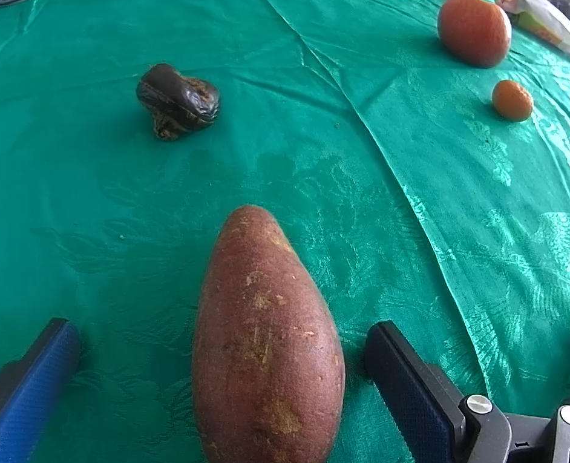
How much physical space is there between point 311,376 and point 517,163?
0.195m

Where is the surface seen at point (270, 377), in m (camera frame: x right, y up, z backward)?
(-0.002, -0.030, -0.073)

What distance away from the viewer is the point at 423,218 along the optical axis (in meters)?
0.156

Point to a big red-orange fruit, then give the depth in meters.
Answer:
(474, 28), 0.237 meters

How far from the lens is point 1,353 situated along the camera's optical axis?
9.5 cm

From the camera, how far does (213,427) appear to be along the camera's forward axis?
72 mm

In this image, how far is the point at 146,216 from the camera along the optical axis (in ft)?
0.450

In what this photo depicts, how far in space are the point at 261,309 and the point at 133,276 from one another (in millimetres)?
62

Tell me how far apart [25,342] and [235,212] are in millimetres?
85

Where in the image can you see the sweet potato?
[267, 357]

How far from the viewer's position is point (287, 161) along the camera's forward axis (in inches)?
6.46

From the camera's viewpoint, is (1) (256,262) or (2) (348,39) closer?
(1) (256,262)

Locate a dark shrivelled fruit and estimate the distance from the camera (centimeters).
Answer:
(179, 100), 14.6 centimeters

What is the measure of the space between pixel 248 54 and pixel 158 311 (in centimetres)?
17.5

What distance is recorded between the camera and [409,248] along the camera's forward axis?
146 millimetres

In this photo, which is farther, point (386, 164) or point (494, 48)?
point (494, 48)

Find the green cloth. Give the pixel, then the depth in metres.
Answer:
(43,185), 0.139 metres

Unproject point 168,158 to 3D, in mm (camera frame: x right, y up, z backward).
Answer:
(-51, 32, -157)

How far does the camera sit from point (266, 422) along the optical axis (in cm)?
6.9

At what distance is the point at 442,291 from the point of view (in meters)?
0.136

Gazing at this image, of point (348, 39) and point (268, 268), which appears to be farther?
point (348, 39)
